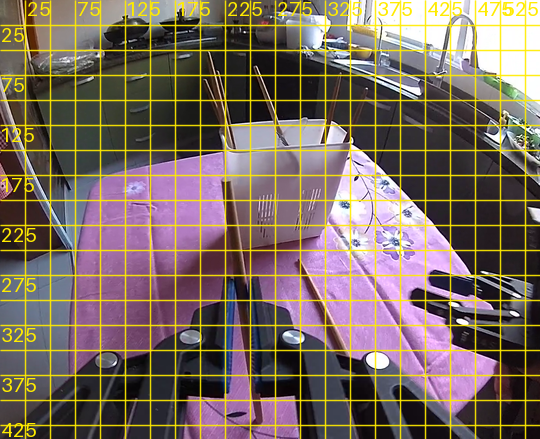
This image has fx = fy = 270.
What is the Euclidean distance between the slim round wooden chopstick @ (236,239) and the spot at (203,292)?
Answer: 20.7 cm
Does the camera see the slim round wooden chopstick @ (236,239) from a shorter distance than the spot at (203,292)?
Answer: Yes
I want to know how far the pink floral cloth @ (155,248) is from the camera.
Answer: 35.6 cm
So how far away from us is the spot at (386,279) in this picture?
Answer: 34.9 cm
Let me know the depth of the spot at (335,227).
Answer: 41.4 cm
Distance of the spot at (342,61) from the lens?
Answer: 108.0 cm
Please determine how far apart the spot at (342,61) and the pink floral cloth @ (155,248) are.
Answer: 118.3 cm
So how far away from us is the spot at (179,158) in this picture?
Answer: 179.9 cm
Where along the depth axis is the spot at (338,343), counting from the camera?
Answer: 27.8 cm
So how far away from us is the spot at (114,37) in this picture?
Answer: 124.4 cm
